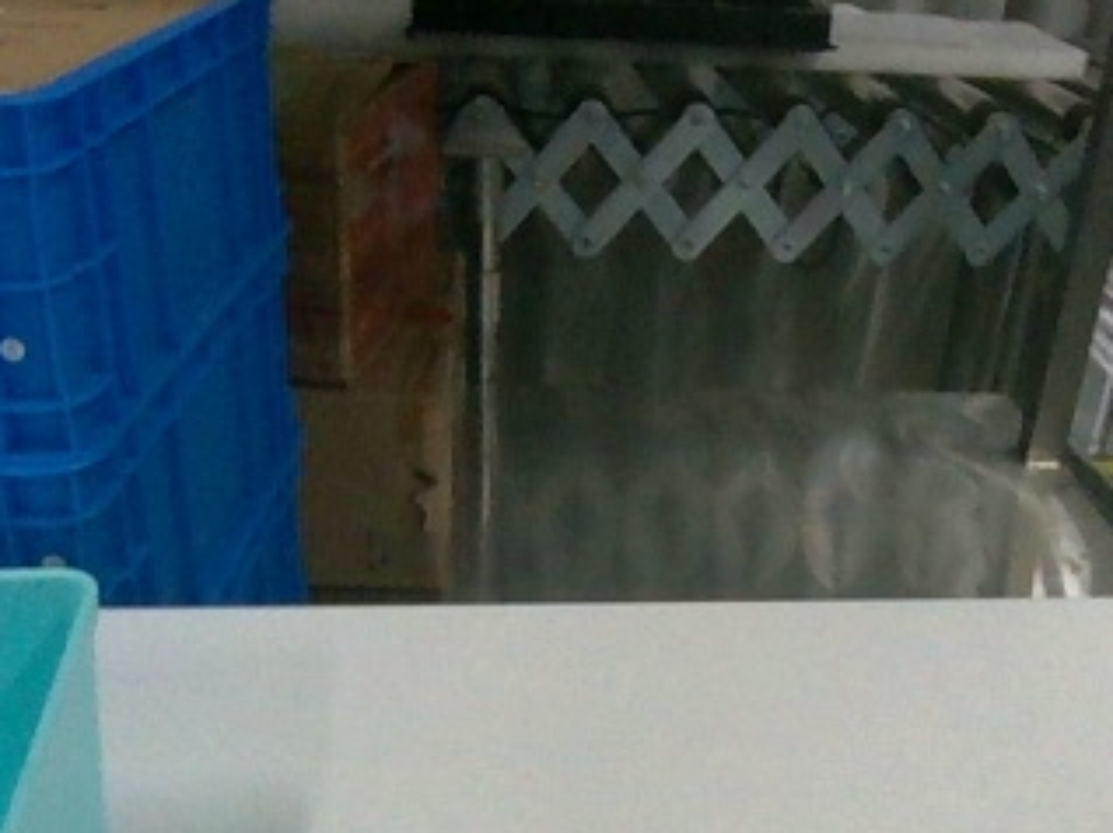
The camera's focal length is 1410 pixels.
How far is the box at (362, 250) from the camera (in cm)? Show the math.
Actual span ≈ 21.8 cm
Endpoints: (354, 61), (368, 358)
Apparent span = sqrt((368 - 354)^2 + (358 - 61)^2) = 297 px
Depth = focal length * actual span / apparent span = 1410 * 21.8 / 297 = 103.5 cm
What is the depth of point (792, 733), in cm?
56.9
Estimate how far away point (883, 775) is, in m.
0.550
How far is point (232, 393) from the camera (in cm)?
85.4
